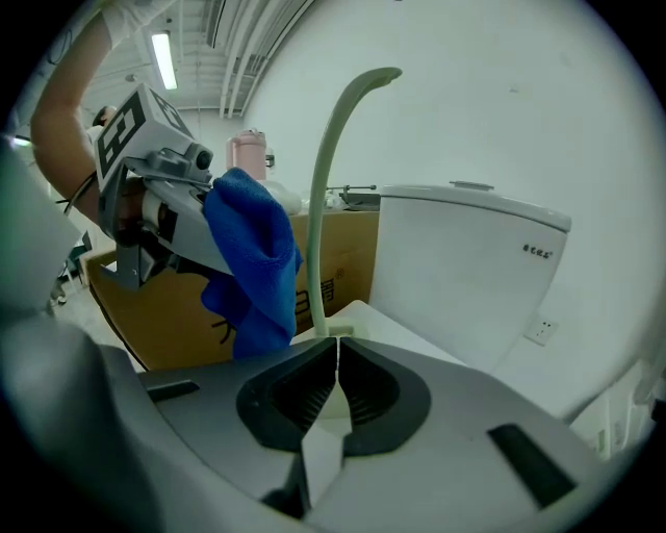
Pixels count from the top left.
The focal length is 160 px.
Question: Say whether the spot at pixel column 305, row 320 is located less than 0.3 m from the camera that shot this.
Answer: no

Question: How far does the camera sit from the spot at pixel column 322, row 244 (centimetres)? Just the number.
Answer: 42.6

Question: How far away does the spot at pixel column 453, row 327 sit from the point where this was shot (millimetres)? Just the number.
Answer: 261

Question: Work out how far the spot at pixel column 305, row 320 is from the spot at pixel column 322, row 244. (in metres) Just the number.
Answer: 0.235

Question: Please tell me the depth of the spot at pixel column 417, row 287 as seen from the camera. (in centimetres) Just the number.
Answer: 31.5

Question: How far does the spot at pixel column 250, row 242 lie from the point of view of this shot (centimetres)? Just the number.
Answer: 8.3

